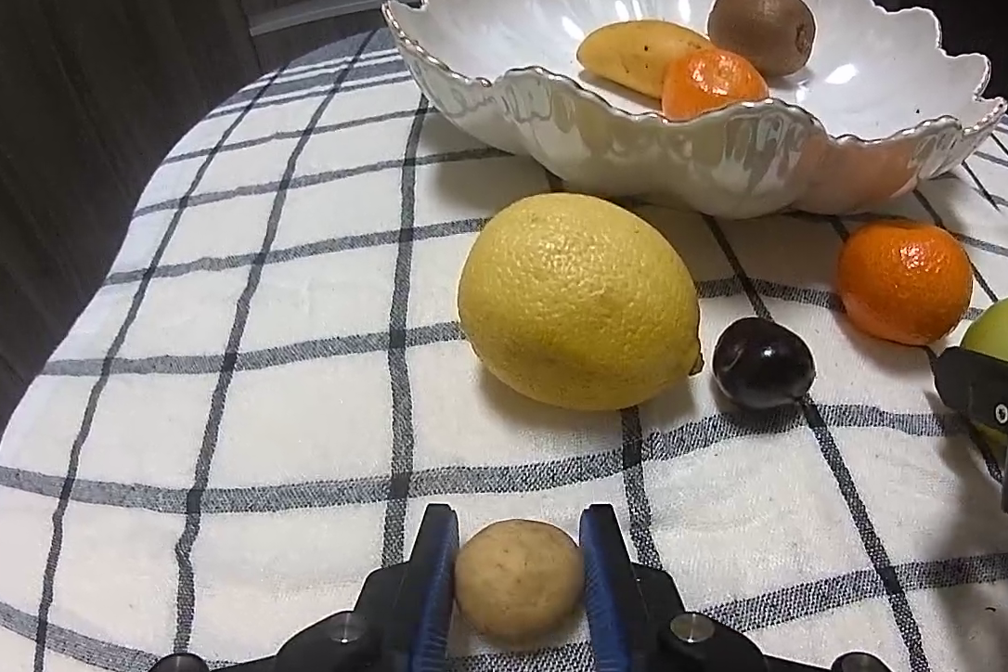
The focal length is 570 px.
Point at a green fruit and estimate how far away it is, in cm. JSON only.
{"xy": [996, 334], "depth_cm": 12.5}
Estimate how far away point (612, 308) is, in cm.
12.4
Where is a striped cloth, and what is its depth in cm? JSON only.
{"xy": [248, 421], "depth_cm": 16.4}
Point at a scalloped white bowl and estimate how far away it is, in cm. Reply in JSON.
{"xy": [883, 111], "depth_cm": 23.2}
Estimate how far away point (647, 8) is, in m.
0.31
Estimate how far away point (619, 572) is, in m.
0.09
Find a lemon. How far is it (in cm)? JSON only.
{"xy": [578, 304], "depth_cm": 12.4}
